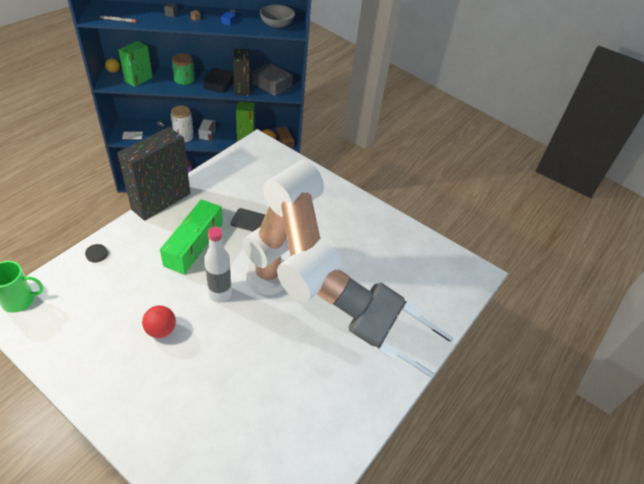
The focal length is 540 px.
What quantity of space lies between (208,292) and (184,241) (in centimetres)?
15.3

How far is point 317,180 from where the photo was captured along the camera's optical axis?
1.12 metres

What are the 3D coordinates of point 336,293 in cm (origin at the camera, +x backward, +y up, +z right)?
(-103.2, -9.7, 2.8)

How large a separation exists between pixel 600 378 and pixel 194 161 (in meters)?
2.08

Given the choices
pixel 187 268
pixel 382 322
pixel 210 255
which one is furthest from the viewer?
pixel 187 268

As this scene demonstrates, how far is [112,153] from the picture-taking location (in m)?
2.53

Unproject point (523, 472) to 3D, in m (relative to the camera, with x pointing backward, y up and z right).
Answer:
(-1.921, -0.807, 0.705)

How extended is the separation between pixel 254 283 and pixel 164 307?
0.23 m

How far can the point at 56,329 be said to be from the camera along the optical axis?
1279mm

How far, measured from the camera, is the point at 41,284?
1285mm

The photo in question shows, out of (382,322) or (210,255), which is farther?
(210,255)

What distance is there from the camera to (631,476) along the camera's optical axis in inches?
76.72

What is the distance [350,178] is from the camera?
9.496 feet

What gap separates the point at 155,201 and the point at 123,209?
46.24 inches

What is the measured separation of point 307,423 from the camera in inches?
46.48

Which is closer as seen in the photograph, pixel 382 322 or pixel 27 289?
pixel 382 322

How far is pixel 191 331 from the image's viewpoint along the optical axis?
4.292 ft

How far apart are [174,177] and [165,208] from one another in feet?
0.33

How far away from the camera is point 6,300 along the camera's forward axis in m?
1.26

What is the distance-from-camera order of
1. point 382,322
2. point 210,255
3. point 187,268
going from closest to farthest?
point 382,322
point 210,255
point 187,268

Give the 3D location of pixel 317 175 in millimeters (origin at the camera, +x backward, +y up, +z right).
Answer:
(-1123, 137, -10)

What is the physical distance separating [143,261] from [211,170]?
407mm
